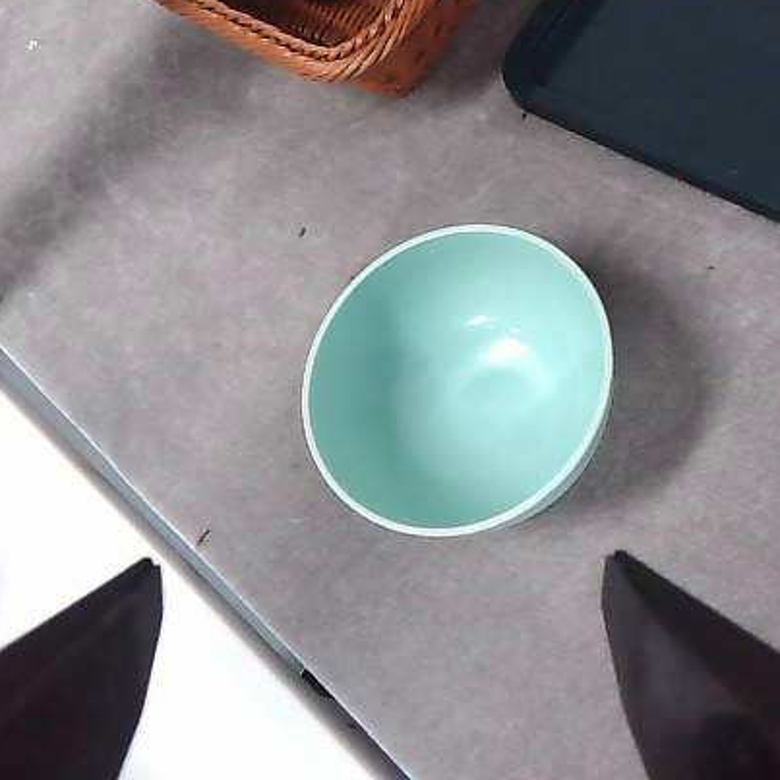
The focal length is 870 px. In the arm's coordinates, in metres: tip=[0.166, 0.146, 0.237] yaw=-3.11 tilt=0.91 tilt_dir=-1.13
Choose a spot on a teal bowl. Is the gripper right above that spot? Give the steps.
Teal bowl: at (457, 382)
Going straight down, the gripper lands at: (666, 710)
Gap right in the picture ≈ -0.067 m
Gap up in the picture ≈ 0.130 m
Picture right, in the arm's axes = (cos(yaw), sin(yaw)) = (cos(-3.11), sin(-3.11)) = (-1.000, -0.032)
Picture up, in the arm's axes = (-sin(yaw), cos(yaw)) = (0.032, -1.000)
Move = gap right · picture right + gap up · picture up = -0.067 · (-1.000, -0.032) + 0.130 · (0.032, -1.000) = (0.071, -0.128) m
New position = tip + move = (0.166, 0.146) + (0.071, -0.128) = (0.237, 0.018) m
Distance to move = √(0.071² + (-0.128)²) = 0.146 m
Lined up (within 0.02 m)? 0.146 ≥ 0.02, so no
